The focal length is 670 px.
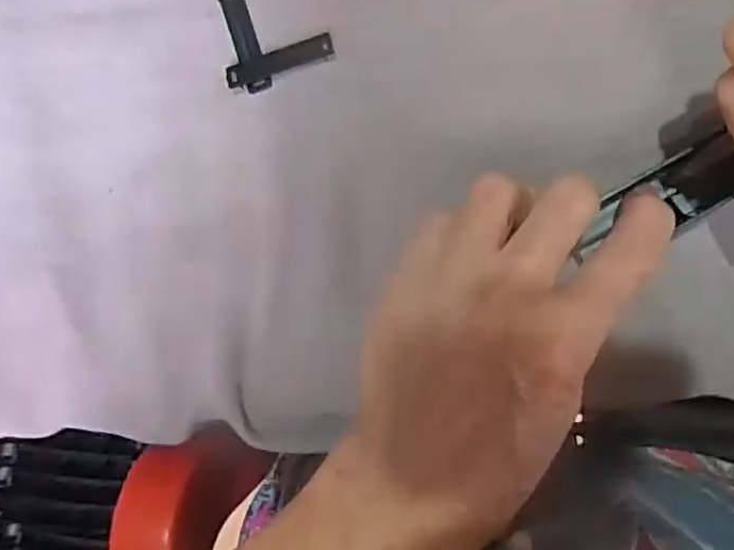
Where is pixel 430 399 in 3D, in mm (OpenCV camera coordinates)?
(21, 39, 212)

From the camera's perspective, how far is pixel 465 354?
0.671 feet

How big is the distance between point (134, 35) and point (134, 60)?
1.1 cm

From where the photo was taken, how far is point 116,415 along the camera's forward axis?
0.307 m

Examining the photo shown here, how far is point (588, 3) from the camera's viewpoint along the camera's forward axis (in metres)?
0.254

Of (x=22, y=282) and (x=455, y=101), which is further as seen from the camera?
(x=22, y=282)

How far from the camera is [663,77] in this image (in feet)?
0.809

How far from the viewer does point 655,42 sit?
24.7 cm

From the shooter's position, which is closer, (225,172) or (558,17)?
(558,17)

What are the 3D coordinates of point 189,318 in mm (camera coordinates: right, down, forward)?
(-71, 17, 292)

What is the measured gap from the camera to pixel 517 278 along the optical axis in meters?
0.203

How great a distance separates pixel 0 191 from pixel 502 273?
0.747 feet

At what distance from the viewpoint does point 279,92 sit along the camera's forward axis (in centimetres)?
28.3

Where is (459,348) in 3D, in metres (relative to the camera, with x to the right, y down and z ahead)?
(0.029, 0.022, 0.206)

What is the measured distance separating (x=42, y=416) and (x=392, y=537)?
177 millimetres

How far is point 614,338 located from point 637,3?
0.134 m

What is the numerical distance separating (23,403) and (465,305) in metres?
0.210

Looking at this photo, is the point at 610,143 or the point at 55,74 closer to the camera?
the point at 610,143

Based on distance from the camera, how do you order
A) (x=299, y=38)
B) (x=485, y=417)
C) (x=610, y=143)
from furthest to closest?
1. (x=299, y=38)
2. (x=610, y=143)
3. (x=485, y=417)

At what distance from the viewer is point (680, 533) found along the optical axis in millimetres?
267

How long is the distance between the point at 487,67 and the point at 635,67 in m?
0.060

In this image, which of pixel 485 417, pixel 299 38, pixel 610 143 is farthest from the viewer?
pixel 299 38

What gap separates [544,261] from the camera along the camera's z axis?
7.97 inches
